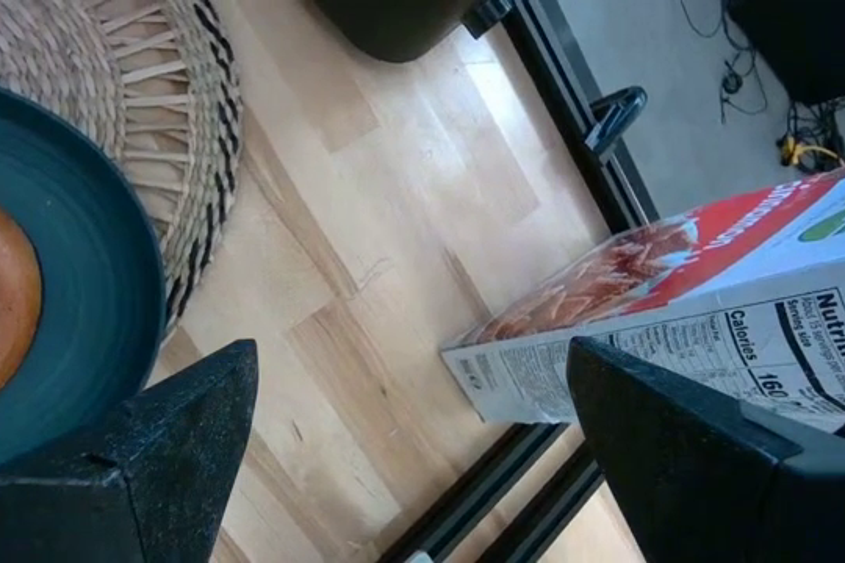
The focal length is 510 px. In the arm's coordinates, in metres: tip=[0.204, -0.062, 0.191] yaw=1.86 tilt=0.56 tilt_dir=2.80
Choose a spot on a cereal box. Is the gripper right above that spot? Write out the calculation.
Cereal box: at (693, 338)
Going straight down, the gripper lands at: (274, 335)
Offset right in the image ≈ 0.113 m
Offset up in the image ≈ 0.003 m
Image right, in the arm's axes = (cos(yaw), sin(yaw)) = (cos(1.86), sin(1.86)) = (-0.285, 0.958)
Image up, in the arm's axes = (-sin(yaw), cos(yaw)) = (-0.958, -0.285)
Move = offset right * image right + offset up * image up = 0.113 * (-0.285, 0.958) + 0.003 * (-0.958, -0.285) = (-0.035, 0.107) m
New position = tip + move = (0.204, -0.062) + (-0.035, 0.107) = (0.169, 0.045) m
Distance to move = sqrt((-0.035)^2 + 0.107^2) = 0.113 m
Lined up (within 0.02 m)? 0.113 >= 0.02, so no
